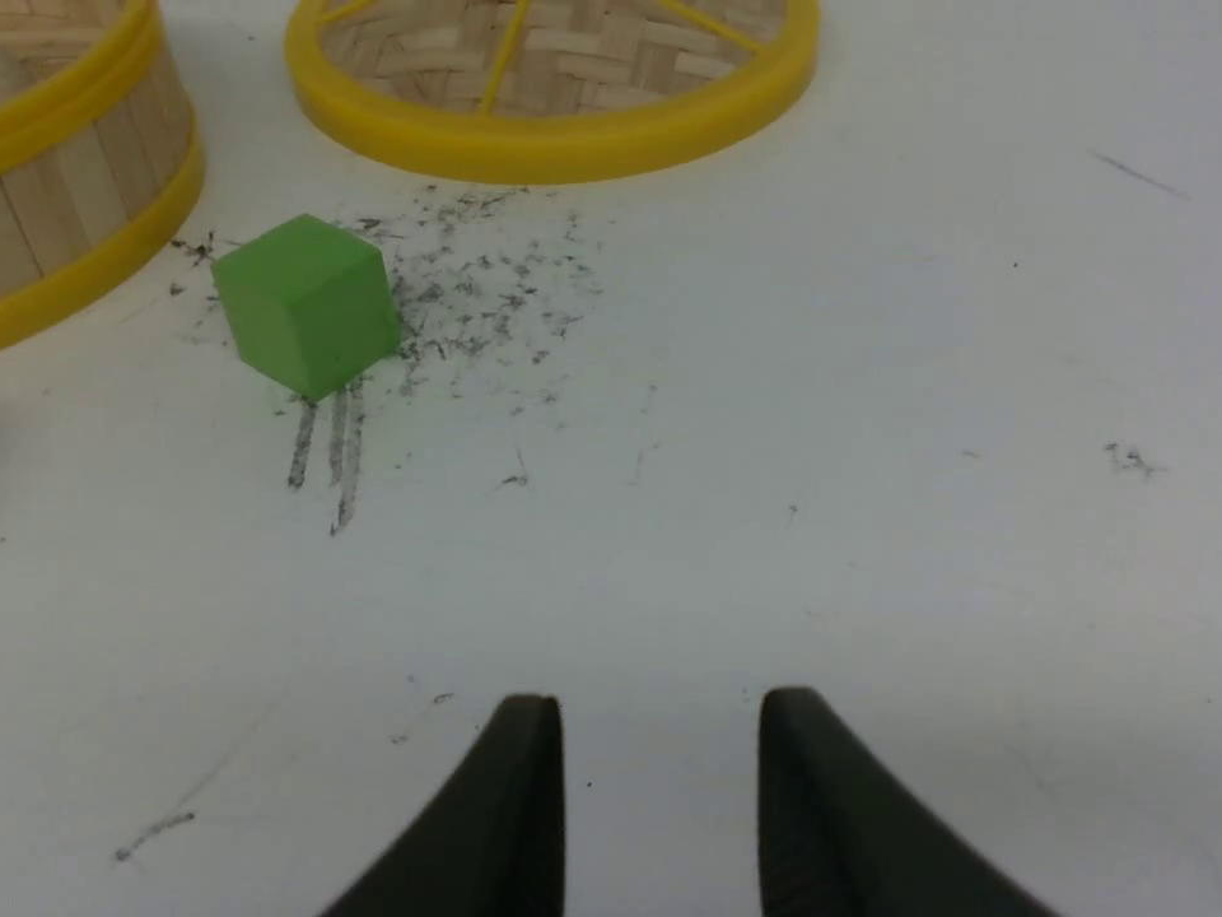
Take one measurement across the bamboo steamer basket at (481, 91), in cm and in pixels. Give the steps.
True span ≈ 19.3 cm
Opposite edges: (298, 91), (801, 91)
Apparent span = 801 - 298 = 503 px
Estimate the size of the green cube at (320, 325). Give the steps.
True span ≈ 4.8 cm
Opposite edges: (272, 229), (349, 382)
Apparent span = √((349 - 272)² + (382 - 229)²) = 171 px
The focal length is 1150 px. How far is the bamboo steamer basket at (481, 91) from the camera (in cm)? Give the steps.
Depth = focal length · true span / apparent span = 1150 · 19.3 / 503 = 44.1 cm
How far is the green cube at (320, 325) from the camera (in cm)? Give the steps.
Depth = focal length · true span / apparent span = 1150 · 4.8 / 171 = 32.3 cm
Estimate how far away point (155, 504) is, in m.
0.306
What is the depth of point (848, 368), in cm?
33.3
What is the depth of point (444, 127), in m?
0.413
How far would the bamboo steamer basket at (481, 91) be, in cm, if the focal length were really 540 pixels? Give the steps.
Depth = focal length · true span / apparent span = 540 · 19.3 / 503 = 20.7 cm
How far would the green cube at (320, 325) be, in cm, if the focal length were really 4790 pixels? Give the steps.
Depth = focal length · true span / apparent span = 4790 · 4.8 / 171 = 134.5 cm
